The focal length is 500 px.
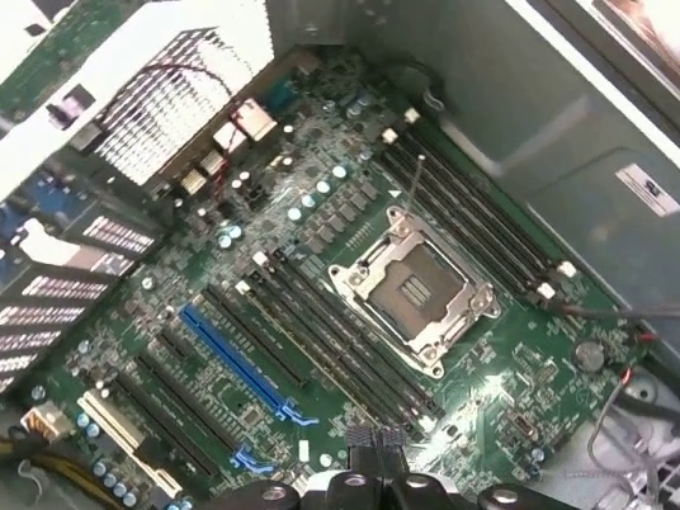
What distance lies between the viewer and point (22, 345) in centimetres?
27.7

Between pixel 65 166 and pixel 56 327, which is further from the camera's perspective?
pixel 56 327

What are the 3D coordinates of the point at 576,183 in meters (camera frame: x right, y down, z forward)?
(0.131, -0.039, 0.278)

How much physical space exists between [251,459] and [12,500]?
0.426 ft

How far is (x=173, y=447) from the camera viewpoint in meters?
0.317

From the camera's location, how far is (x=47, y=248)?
0.734ft

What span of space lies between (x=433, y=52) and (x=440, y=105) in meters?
0.042

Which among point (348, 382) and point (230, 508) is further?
point (348, 382)

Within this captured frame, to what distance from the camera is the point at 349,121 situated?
1.138 feet

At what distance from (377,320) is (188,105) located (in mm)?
173

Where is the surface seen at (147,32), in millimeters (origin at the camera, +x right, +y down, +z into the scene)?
(-72, -84, 190)

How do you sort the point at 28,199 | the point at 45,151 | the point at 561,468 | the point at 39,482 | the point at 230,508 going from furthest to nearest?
1. the point at 561,468
2. the point at 39,482
3. the point at 28,199
4. the point at 45,151
5. the point at 230,508

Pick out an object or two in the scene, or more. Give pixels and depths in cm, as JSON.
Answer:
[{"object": "processor socket", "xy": [411, 288], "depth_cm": 33.4}]

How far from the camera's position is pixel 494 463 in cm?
32.4

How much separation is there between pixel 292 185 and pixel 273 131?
3.8 centimetres

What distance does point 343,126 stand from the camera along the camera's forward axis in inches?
13.63

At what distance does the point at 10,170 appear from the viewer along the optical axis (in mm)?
183

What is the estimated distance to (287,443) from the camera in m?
0.320
